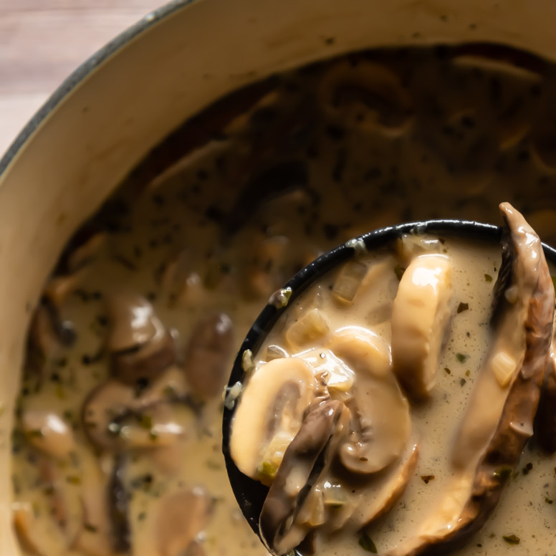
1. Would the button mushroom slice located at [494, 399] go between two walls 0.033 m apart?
Yes.
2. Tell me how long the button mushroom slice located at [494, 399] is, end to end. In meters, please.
0.07 m.
